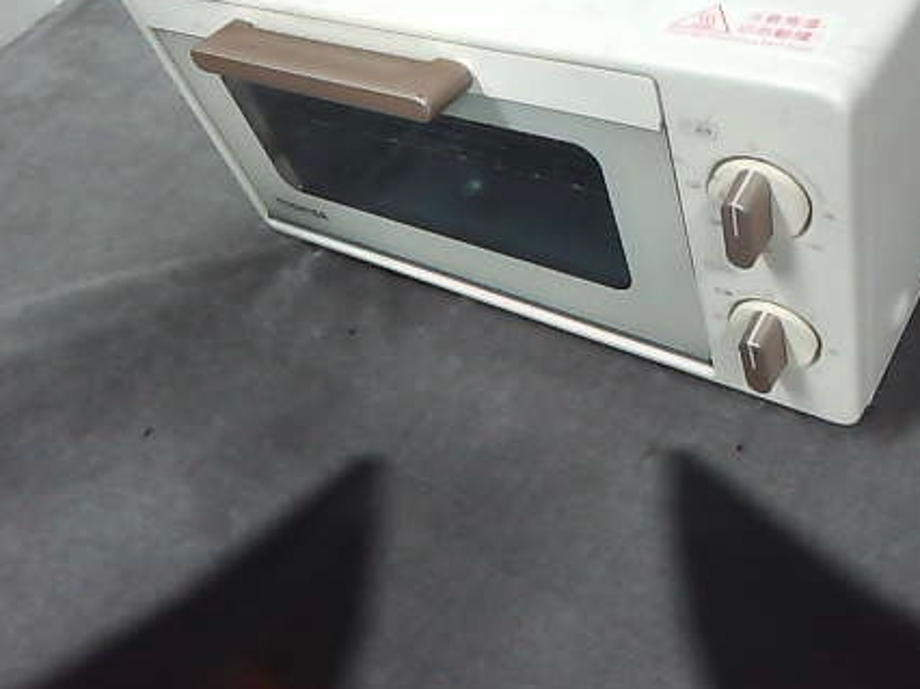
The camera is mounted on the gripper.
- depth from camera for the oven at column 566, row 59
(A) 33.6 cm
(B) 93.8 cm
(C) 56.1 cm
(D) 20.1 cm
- A
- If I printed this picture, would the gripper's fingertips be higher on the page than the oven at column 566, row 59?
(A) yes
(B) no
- B
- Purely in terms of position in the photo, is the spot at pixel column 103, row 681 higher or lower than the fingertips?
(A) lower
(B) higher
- A
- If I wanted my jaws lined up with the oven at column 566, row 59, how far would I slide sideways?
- Right by 1.6 cm.
